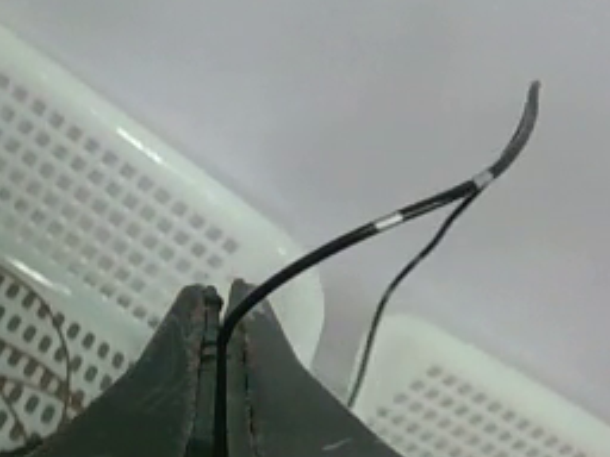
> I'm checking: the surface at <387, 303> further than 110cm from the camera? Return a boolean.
False
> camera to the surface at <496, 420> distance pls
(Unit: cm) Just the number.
52.1
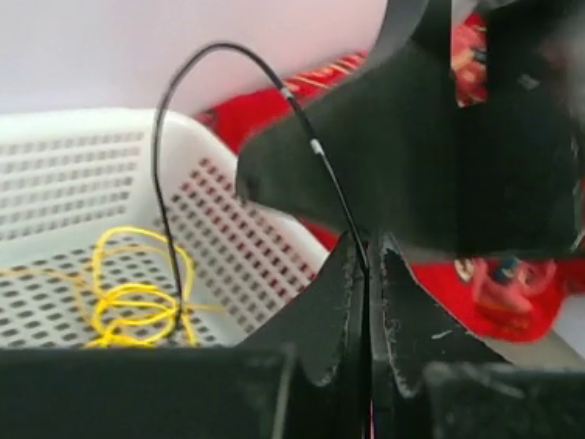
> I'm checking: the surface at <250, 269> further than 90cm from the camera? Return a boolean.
False
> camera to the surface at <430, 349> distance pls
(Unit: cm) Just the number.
7.8
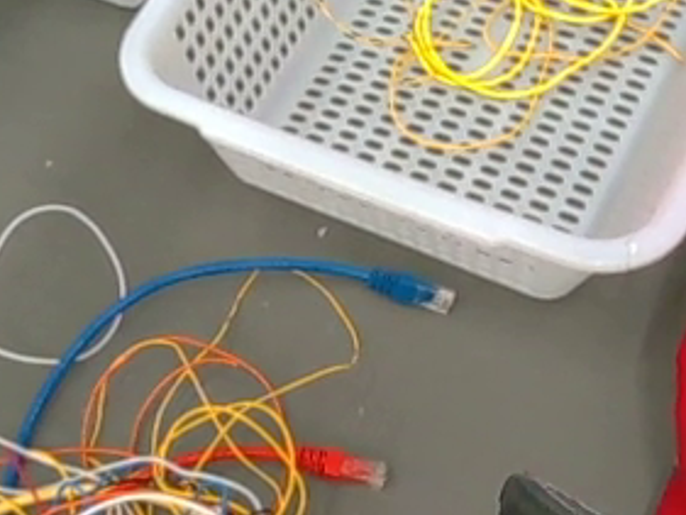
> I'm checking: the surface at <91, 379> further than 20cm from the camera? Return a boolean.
True
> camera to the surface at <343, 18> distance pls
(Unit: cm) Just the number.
58.7
